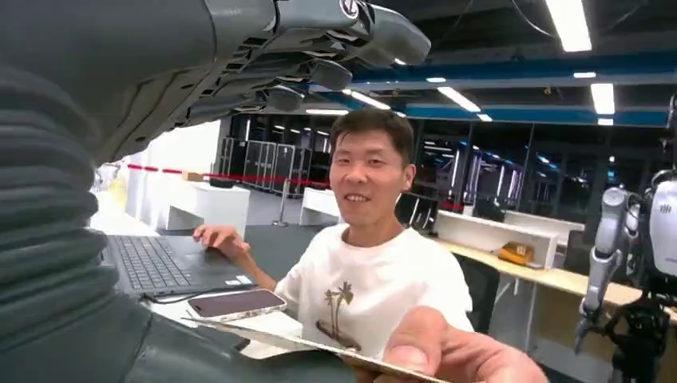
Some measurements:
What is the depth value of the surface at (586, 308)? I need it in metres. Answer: 1.92 m.
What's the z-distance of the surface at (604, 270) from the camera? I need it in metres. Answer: 1.85 m.
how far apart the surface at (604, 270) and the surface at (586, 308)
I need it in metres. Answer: 0.24 m.
